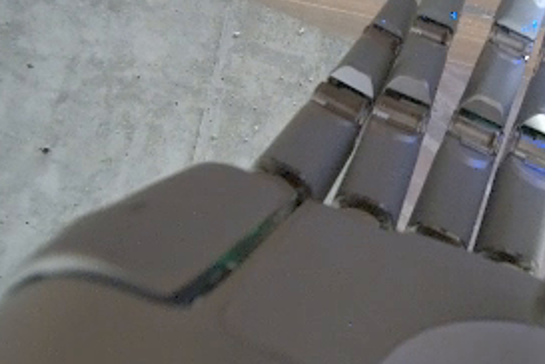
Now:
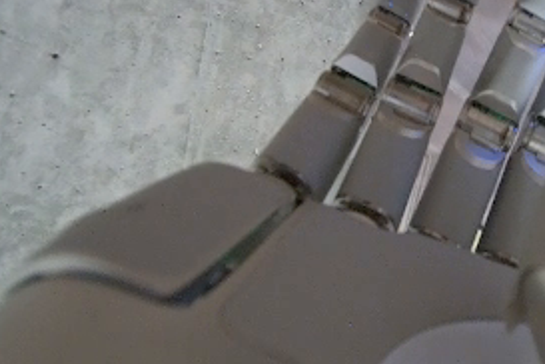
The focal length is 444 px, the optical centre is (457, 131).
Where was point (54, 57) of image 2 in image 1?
[45, 151]
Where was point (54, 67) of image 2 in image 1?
[44, 161]
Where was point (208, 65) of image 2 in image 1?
[203, 150]
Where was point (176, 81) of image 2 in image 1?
[170, 168]
